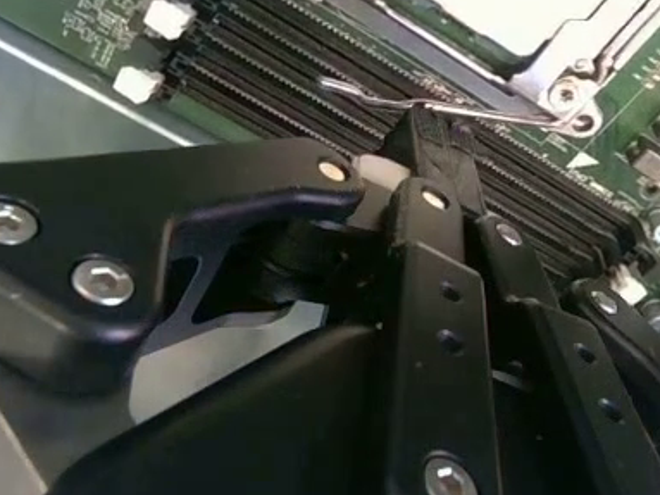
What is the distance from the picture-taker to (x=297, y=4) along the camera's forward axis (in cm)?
16.9

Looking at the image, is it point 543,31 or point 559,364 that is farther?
point 543,31

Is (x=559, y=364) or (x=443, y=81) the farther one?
(x=443, y=81)

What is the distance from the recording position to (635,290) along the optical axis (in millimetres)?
193

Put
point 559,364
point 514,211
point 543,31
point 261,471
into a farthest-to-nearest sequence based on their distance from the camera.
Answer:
1. point 514,211
2. point 543,31
3. point 559,364
4. point 261,471

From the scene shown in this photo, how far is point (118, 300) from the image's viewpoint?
71 millimetres

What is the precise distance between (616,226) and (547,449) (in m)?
0.132

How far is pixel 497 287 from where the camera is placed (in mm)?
108

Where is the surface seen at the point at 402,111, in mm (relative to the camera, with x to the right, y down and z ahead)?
(20, -37, 182)

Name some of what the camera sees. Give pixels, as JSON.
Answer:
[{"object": "thin wire locking lever", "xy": [350, 93]}]

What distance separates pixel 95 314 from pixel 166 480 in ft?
0.057

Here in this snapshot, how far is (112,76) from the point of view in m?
0.189

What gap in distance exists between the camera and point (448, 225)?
0.113 meters

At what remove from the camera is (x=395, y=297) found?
89mm

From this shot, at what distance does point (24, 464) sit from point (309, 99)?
135 millimetres

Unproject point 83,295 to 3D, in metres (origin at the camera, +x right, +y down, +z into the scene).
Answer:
(-0.024, 0.005, 0.070)

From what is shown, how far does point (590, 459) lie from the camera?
0.244 feet

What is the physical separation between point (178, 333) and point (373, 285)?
0.093 ft
